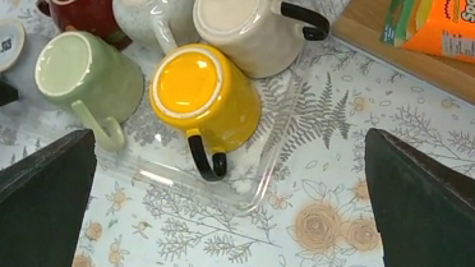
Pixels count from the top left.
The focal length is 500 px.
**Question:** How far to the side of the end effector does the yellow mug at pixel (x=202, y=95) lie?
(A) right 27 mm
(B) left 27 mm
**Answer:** B

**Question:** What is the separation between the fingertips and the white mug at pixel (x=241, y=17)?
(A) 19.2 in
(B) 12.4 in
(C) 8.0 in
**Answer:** B

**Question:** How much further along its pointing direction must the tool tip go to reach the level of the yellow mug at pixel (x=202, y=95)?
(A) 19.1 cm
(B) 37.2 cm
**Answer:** A

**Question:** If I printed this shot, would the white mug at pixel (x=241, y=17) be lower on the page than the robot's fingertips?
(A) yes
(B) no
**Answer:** B

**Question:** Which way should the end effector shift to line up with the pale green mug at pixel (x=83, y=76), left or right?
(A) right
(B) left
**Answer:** B

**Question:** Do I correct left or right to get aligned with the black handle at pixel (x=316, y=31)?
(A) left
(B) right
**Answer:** B

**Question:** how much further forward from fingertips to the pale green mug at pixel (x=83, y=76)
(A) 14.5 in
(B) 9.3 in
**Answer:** B

